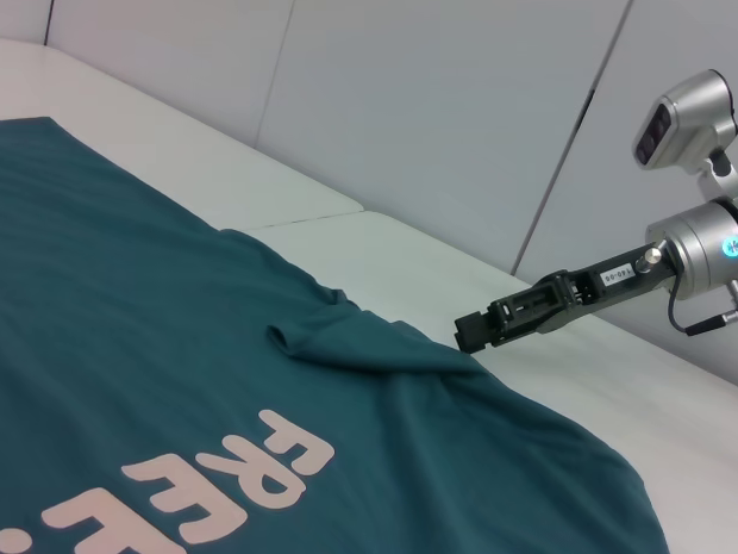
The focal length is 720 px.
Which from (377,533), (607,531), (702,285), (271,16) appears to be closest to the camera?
(377,533)

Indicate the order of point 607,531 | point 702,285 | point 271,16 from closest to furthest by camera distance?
point 607,531 → point 702,285 → point 271,16

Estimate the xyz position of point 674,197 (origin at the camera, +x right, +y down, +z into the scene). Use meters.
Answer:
(0.313, -0.082, 0.758)

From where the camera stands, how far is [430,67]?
2.747 ft

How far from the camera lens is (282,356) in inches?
17.85

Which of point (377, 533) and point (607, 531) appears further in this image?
point (607, 531)

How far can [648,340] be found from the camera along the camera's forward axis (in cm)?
78.0

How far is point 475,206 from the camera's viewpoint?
84.4 cm

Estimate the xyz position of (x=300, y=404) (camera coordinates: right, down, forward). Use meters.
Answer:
(-0.039, 0.072, 0.409)

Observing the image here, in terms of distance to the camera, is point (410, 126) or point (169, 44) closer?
point (410, 126)

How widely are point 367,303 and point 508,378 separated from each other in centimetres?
12.8

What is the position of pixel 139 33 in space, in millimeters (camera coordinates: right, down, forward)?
(-317, -336, 1009)

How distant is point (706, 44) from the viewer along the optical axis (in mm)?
722

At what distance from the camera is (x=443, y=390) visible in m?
0.472

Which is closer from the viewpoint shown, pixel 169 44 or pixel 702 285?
pixel 702 285

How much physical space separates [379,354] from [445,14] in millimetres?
500

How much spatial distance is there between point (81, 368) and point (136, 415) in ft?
0.142

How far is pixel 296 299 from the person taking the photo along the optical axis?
0.533 m

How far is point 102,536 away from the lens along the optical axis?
0.275 m

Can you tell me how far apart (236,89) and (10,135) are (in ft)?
1.198

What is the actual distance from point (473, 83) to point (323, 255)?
0.973ft

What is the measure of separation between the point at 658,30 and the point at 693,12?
0.111 feet

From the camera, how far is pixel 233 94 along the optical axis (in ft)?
3.159
